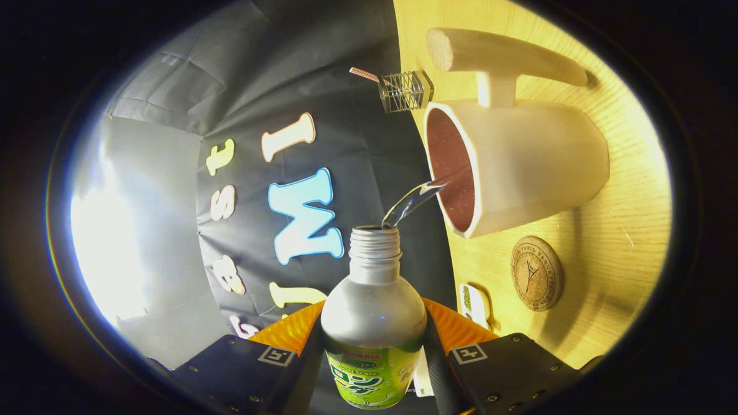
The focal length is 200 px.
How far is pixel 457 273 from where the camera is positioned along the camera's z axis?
15.58 inches

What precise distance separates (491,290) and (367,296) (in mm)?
260

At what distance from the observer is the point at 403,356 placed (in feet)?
0.275

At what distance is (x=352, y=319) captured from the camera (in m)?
0.087

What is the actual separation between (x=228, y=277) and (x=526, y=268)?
108.9 cm

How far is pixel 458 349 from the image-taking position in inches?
2.34

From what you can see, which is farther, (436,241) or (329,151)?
(329,151)

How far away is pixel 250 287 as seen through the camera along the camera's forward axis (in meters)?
0.724

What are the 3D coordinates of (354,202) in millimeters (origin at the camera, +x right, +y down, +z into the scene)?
(-48, -19, 651)

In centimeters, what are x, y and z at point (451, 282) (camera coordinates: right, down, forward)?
(25.0, 25.7, 54.4)

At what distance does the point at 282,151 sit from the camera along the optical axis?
2.464 ft

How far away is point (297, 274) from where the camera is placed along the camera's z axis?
668 millimetres

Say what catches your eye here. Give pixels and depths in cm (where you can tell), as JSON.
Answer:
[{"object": "worktop", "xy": [624, 236]}, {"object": "coaster", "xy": [536, 273], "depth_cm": 13.8}, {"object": "cup", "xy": [518, 167]}, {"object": "stream", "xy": [413, 201]}]

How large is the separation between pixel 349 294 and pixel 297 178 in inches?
27.25

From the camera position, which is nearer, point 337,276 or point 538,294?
point 538,294

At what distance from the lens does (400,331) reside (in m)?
0.084

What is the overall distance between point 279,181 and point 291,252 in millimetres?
314

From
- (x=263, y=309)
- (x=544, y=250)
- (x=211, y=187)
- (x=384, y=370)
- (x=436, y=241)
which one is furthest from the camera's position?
(x=211, y=187)
